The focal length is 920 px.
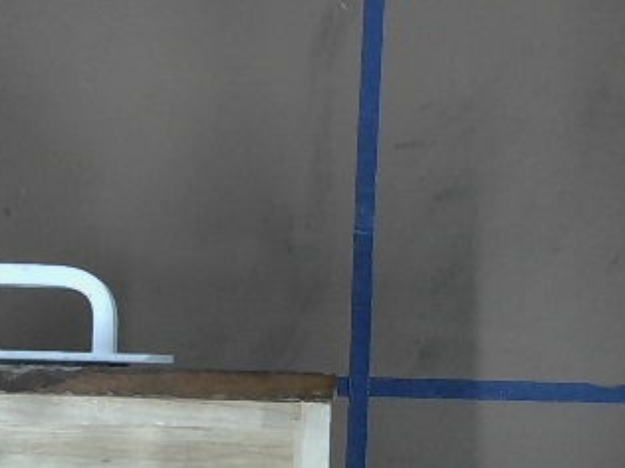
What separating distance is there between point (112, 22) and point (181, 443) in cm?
21.6

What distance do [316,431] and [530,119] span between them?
0.739 ft

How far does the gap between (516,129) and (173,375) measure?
248 mm

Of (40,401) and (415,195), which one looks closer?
(40,401)

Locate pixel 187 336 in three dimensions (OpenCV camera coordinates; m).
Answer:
(-0.063, 0.052, 0.458)

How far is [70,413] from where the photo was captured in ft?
1.085

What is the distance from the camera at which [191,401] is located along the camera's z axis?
0.294m

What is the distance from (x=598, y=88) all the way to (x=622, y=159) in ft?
0.123

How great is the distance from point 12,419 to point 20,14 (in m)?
0.210

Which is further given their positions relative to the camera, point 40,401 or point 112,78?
point 112,78

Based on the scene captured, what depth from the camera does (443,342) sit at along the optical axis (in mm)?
466

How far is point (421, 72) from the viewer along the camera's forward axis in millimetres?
463

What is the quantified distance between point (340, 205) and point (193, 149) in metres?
0.078

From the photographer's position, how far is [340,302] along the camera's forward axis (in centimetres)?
46.3

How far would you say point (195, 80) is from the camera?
1.498ft

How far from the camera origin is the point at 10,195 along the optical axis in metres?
0.452

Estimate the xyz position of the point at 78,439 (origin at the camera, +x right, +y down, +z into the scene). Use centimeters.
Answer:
(-9.2, 8.0, 35.1)

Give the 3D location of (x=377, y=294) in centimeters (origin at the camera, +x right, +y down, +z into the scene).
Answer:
(3.3, 3.1, 46.4)

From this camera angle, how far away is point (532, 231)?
1.534 feet

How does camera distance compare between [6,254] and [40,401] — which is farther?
[6,254]

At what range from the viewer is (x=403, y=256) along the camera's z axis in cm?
46.4
